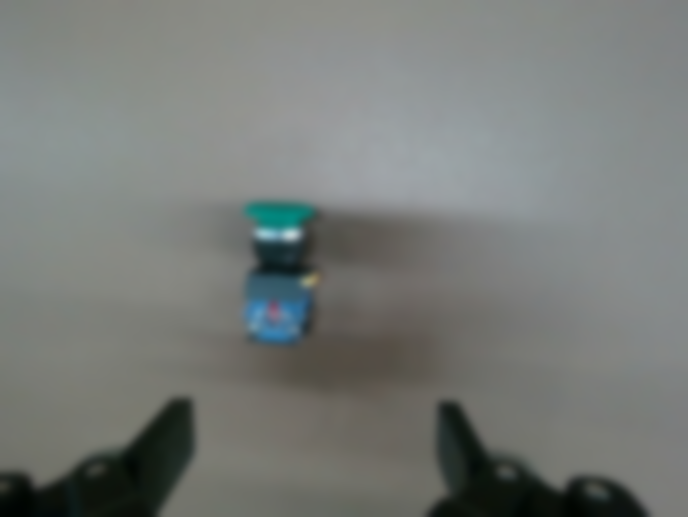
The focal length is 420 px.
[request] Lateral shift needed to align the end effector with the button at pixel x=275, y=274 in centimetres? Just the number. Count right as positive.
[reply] -3
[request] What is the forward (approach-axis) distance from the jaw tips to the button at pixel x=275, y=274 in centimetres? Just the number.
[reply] 8
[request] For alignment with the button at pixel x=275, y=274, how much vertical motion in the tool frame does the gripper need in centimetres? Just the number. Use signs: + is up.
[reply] 4
